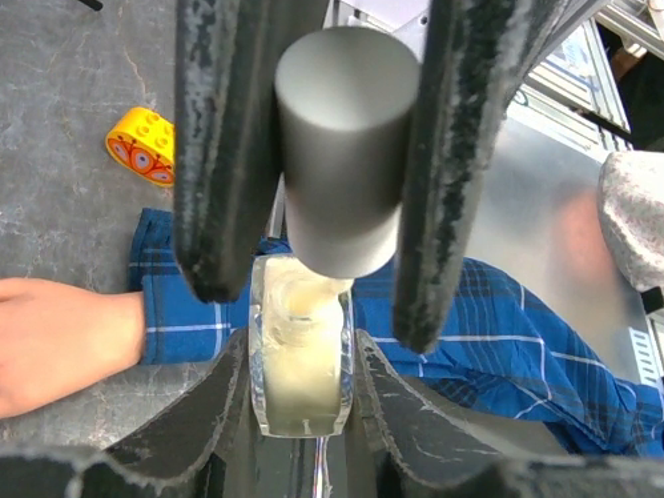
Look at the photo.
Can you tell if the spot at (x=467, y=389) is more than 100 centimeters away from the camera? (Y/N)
N
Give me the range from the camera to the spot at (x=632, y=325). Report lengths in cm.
70.6 centimeters
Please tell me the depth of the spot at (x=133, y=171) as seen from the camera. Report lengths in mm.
463 millimeters
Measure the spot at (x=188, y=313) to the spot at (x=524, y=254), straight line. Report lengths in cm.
43.3 centimeters
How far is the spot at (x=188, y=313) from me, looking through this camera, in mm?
368 millimeters
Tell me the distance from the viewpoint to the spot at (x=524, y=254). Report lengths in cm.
66.5 centimeters
